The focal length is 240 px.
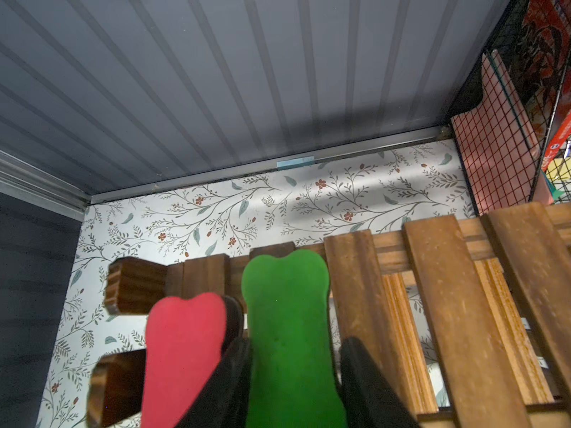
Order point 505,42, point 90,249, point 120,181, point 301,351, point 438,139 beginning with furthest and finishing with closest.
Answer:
1. point 120,181
2. point 90,249
3. point 438,139
4. point 505,42
5. point 301,351

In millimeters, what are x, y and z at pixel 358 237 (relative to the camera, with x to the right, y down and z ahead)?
(38, 11, 123)

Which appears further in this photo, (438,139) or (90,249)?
(90,249)

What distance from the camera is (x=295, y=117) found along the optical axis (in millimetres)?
405

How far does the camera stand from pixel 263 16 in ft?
0.881

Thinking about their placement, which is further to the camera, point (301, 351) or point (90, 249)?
point (90, 249)

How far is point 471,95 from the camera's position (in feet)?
1.221

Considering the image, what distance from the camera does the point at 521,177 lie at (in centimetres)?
27.4

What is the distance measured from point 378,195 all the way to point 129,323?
1.545 feet

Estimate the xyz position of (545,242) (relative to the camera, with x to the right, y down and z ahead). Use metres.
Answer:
(0.119, 0.012, 0.105)

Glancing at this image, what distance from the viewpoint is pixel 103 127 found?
1.314 ft

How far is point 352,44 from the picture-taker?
30.2 centimetres

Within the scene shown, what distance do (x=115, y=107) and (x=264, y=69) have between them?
23.1 cm

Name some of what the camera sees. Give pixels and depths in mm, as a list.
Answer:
- red bone-shaped foam eraser (181, 352): 94 mm
- green bone-shaped foam eraser (287, 314): 95 mm

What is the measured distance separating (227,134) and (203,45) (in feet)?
0.492

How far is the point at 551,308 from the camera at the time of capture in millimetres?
97

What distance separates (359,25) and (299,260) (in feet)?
0.993

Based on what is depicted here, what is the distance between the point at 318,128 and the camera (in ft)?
1.413
